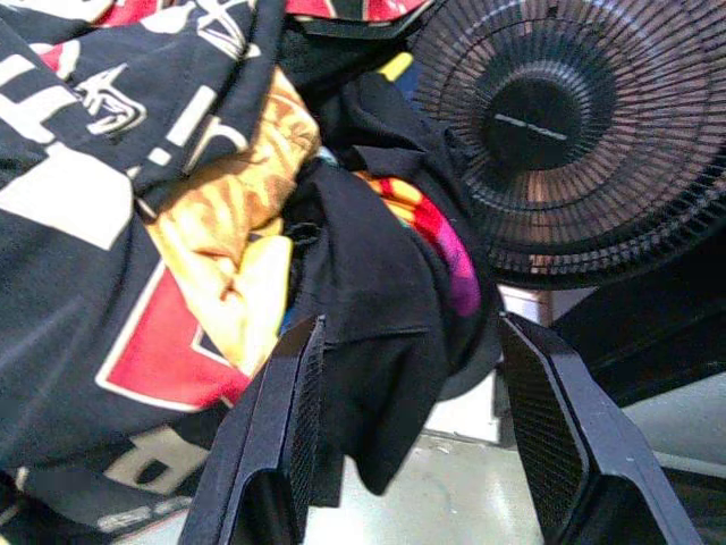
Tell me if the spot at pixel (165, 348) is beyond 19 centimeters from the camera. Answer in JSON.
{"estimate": false}
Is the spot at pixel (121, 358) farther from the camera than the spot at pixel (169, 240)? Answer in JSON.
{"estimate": false}
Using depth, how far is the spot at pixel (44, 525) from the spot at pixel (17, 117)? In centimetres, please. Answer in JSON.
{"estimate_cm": 13.4}
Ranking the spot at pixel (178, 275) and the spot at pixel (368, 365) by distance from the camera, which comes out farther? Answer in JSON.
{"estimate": "spot at pixel (368, 365)"}
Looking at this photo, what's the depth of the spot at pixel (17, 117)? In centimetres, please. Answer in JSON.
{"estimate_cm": 14.2}
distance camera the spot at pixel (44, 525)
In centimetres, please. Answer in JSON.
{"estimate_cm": 15.7}
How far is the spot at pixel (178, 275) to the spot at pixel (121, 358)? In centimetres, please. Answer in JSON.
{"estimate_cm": 3.9}
